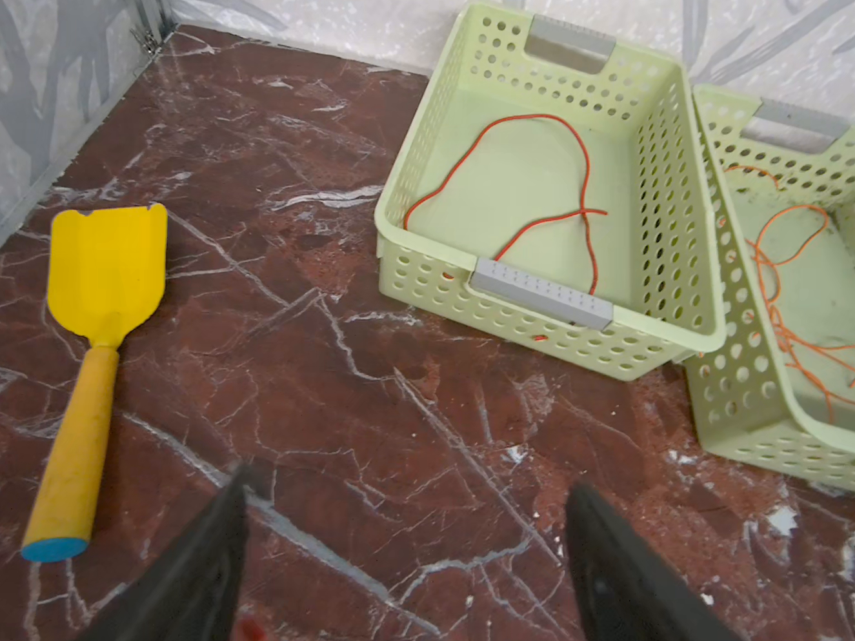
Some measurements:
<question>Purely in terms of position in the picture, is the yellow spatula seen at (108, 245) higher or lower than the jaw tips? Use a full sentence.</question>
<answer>The yellow spatula seen at (108, 245) is higher in the picture.</answer>
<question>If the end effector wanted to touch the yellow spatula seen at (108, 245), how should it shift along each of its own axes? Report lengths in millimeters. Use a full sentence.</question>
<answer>In gripper coordinates, the offset from the fingertips to the yellow spatula seen at (108, 245) is 198 millimeters left, 35 millimeters down and 208 millimeters forward.</answer>
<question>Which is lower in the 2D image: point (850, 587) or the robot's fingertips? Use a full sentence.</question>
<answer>In the 2D image, point (850, 587) appears lower than the robot's fingertips.</answer>
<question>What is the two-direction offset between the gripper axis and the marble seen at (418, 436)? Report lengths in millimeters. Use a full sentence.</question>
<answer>The alignment correction needed for the marble seen at (418, 436) in the gripper's own frame is 11 millimeters right and 127 millimeters down.</answer>
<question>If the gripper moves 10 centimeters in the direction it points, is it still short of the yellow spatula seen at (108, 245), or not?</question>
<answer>Yes</answer>
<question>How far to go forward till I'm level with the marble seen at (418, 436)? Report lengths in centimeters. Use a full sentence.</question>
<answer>To be level with the marble seen at (418, 436), the gripper must still advance 13.7 centimeters.</answer>
